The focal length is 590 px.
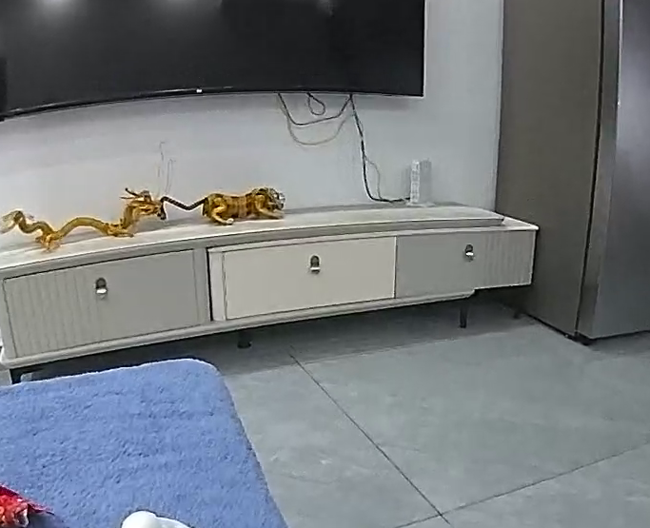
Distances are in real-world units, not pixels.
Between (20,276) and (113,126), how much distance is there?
56.8cm

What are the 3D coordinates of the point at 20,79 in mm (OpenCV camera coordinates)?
(-905, -606, 1544)

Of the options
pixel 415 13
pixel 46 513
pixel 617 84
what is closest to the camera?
pixel 46 513

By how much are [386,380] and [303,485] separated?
56.0 centimetres

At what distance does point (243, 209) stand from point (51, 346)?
2.330 feet

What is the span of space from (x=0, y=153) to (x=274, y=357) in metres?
1.10

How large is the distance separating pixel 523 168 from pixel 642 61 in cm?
65.1

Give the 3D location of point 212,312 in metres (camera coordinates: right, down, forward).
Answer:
(-0.332, 0.137, 1.711)

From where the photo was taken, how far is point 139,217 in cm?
173.2

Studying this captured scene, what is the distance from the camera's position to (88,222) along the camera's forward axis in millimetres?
1687

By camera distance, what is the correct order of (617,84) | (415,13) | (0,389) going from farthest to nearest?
(415,13) → (617,84) → (0,389)

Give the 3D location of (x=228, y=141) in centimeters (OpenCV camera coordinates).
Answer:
(-31.6, -41.5, 190.3)

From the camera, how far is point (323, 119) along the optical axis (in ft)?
6.59

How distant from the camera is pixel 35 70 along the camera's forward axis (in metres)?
1.56

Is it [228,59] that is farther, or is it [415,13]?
[415,13]

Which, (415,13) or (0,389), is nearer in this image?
(0,389)

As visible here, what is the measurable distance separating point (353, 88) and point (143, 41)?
0.71m

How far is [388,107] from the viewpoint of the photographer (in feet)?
6.86

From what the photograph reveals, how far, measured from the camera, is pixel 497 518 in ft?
3.35

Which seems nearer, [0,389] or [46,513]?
[46,513]

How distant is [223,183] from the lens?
6.307ft

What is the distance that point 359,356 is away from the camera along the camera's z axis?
5.889 ft

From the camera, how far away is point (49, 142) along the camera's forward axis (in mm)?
1677
